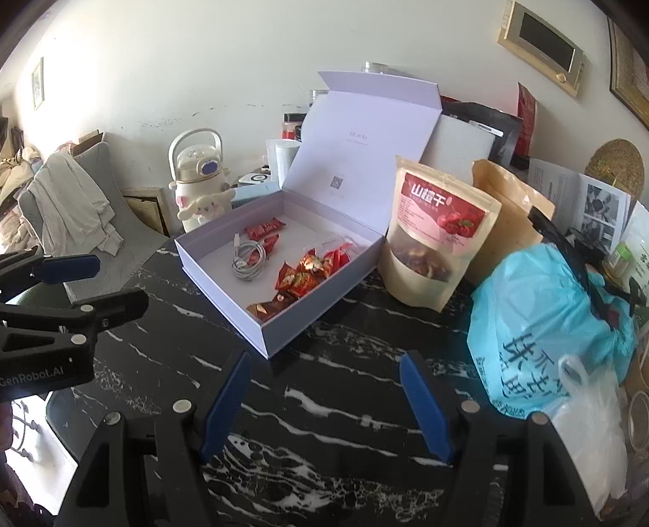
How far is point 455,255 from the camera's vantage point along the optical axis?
277 millimetres

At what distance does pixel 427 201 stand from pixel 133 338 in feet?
1.33

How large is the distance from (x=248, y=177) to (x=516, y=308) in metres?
0.59

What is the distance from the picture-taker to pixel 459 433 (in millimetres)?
60

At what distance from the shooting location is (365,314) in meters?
0.32

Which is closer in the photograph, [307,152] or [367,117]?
[367,117]

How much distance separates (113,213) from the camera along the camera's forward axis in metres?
0.71

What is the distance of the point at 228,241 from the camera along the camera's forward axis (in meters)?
0.41

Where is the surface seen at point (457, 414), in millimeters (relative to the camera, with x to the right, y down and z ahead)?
(43, 48, 66)

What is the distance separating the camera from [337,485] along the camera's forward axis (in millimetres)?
168

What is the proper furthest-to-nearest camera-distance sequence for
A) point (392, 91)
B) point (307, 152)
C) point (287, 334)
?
point (307, 152)
point (392, 91)
point (287, 334)

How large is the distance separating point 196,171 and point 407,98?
334mm

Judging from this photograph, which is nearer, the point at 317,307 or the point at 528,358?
the point at 528,358

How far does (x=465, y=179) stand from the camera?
0.31 metres

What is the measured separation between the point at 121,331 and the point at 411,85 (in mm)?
531

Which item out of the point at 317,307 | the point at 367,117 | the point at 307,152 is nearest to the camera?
the point at 317,307

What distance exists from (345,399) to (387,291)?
16.5 centimetres

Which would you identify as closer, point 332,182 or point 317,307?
point 317,307

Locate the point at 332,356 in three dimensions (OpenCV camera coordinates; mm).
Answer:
(9, 102, 274)

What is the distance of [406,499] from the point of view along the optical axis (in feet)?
0.50

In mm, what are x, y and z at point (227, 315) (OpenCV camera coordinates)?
(-121, 63, 303)

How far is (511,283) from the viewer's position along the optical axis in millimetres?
204

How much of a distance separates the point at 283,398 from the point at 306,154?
0.38 meters
